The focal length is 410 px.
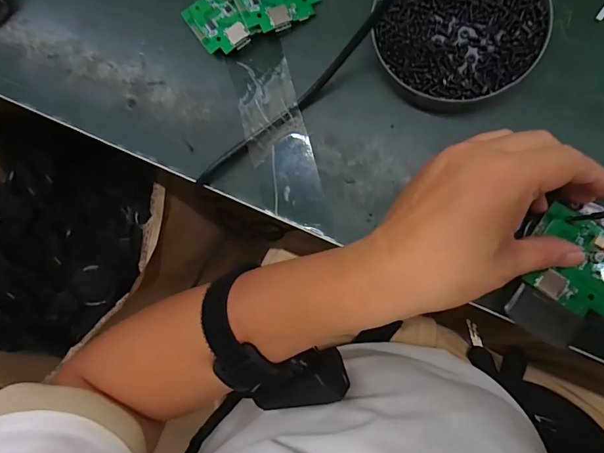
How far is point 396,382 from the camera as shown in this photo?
1.114 feet

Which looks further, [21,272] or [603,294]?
[21,272]

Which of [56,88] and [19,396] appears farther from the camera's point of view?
[56,88]

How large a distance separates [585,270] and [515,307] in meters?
0.05

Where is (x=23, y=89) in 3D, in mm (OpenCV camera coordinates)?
(-234, -116, 356)

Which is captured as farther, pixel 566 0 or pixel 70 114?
pixel 70 114

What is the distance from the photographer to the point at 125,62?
330mm

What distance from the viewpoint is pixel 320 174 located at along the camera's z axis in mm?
294

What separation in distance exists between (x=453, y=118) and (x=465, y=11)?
71mm

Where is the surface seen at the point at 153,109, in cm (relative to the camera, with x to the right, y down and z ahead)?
(-11.5, -9.2, 32.4)

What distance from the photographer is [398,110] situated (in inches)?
11.30

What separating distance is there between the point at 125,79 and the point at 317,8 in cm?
16.2

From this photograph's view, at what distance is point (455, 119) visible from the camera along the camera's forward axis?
0.28 m

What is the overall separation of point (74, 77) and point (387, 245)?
11.55 inches

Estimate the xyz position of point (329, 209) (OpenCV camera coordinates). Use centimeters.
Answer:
(2.1, -1.2, 29.1)

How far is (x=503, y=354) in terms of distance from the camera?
1.568ft

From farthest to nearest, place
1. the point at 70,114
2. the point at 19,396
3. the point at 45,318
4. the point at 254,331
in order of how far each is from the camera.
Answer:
the point at 45,318 → the point at 70,114 → the point at 19,396 → the point at 254,331

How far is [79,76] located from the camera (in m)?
0.34

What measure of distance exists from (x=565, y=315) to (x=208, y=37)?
1.004 feet

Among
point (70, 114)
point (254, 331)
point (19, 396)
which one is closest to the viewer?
point (254, 331)

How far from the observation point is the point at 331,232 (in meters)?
0.29

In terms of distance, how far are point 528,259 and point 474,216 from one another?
53mm

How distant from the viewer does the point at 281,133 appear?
297 millimetres
